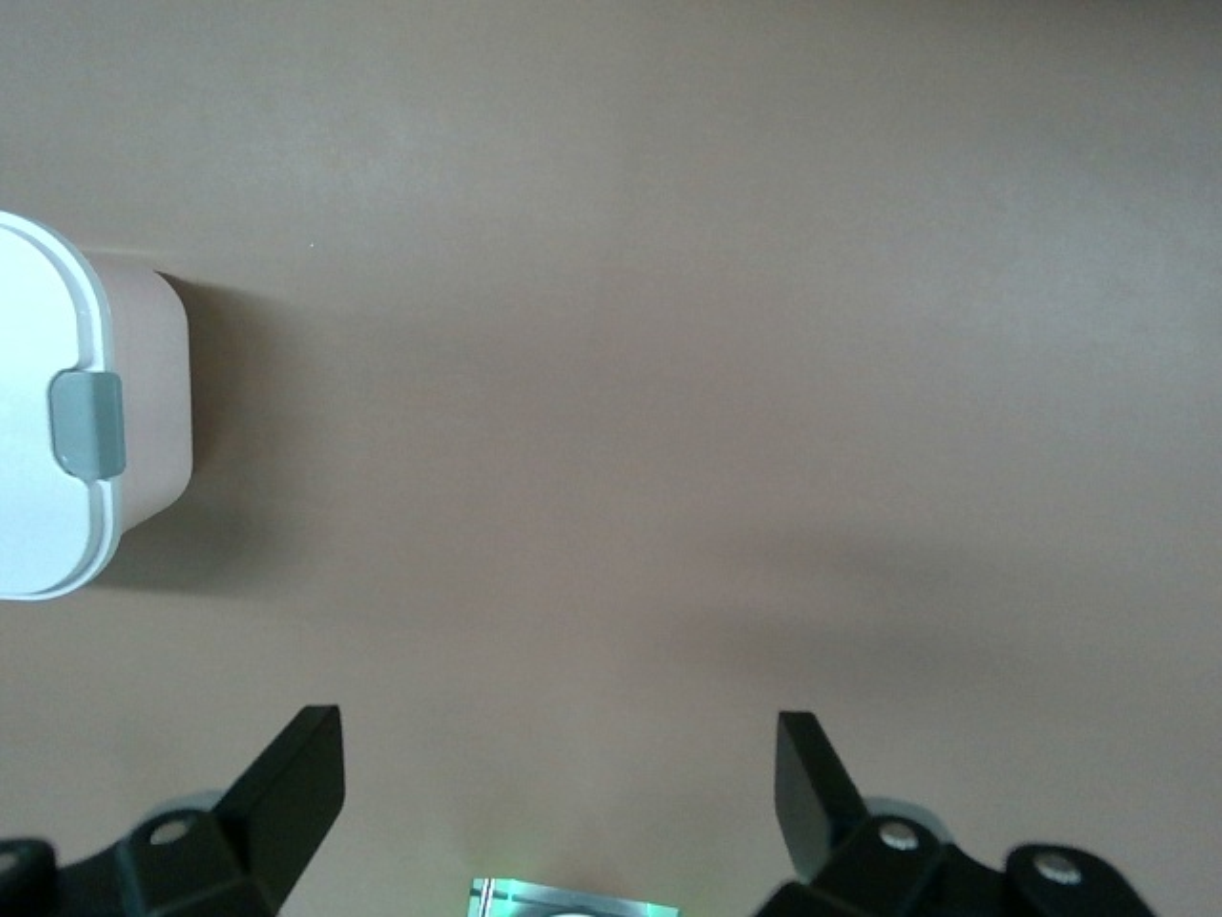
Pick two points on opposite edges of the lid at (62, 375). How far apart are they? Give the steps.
Real size ≈ 21.8 cm
Endpoints: (62, 239), (62, 593)
Size in the image = 593 − 239 = 354 px
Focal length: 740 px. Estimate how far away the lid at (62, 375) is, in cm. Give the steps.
Depth = focal length × real size / size in the image = 740 × 21.8 / 354 = 45.6 cm
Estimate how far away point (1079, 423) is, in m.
0.588
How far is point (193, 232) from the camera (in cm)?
56.2
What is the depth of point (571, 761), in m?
0.651
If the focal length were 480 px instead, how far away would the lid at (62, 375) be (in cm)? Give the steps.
Depth = focal length × real size / size in the image = 480 × 21.8 / 354 = 29.6 cm
